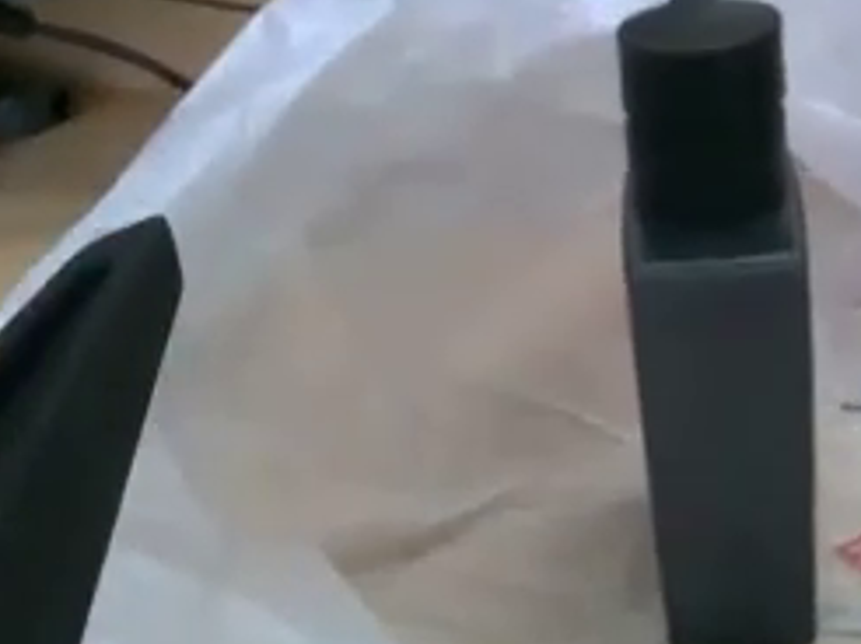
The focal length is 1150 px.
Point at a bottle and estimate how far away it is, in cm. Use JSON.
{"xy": [708, 369], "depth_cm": 21.7}
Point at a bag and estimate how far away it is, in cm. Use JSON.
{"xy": [376, 299], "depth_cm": 29.7}
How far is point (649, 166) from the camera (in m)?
0.216
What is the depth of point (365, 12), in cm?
24.9
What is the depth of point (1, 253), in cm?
48.8
